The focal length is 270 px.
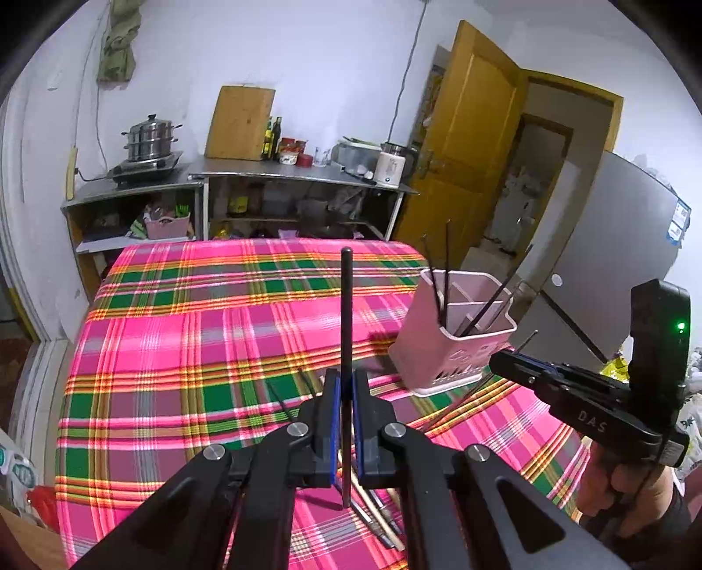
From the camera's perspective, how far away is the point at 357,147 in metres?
1.323

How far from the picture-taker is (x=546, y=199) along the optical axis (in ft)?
7.319

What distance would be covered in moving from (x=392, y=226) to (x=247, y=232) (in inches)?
34.37

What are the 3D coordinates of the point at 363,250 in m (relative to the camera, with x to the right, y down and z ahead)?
(0.038, -0.142, 0.668)

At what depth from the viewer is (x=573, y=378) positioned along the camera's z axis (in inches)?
6.19

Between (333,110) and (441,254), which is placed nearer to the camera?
(333,110)

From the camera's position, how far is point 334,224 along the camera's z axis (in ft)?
5.099

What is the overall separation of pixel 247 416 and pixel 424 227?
1.720 m

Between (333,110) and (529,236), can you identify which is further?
(529,236)

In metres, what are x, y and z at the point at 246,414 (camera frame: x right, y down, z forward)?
(-0.113, 0.120, 0.270)

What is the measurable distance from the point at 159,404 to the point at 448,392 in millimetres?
383

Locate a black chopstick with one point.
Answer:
(347, 316)

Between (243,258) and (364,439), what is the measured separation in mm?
507

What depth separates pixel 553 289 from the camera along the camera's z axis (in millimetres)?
974

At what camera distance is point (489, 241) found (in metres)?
3.319

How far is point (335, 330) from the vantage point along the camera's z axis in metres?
0.405

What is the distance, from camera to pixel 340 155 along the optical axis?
1451 mm

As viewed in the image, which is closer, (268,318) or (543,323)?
(268,318)
